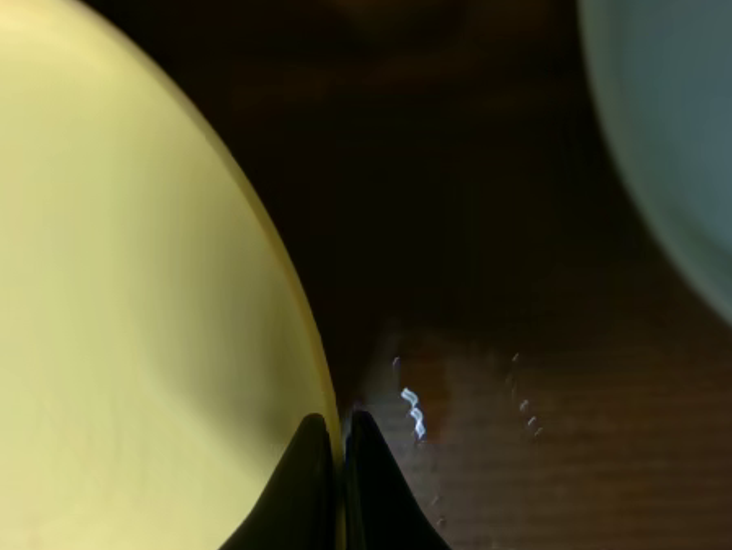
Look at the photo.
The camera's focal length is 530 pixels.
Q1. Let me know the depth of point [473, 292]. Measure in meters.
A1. I'd estimate 0.124 m.

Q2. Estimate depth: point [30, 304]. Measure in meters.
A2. 0.121 m from the camera.

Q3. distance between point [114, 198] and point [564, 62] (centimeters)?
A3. Best guess: 10.4 cm.

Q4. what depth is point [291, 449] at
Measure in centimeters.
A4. 7.8 cm, roughly.

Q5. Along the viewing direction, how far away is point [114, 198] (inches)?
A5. Maybe 4.5 in.

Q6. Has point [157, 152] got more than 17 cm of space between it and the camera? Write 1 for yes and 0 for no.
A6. 0

